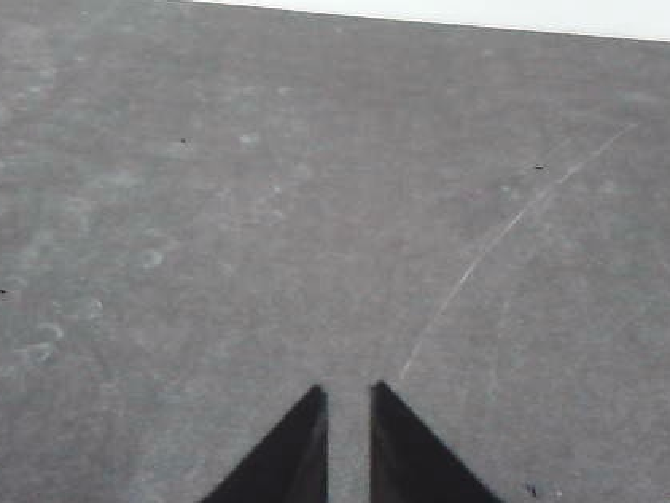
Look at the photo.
Where along the depth axis is the point at <277, 40>, counting from the camera, in millimetres? No need to be exact. Leave out the unit.
622
How much further from the lens than the point at <406, 479> is the point at <658, 250>, in millimetres? No need to be exact. Leave out the unit.
305
depth of the point at <110, 172>
Measure in millimetres. No need to be exact. Leave out the unit.
411
How far is the point at <460, 355> from me, looking through this camera, in millimetres? No need to be exact. Leave out the unit.
309
The point at <304, 172> is how far from the camera, in millimetres? No need to be exact. Leave out the unit.
432
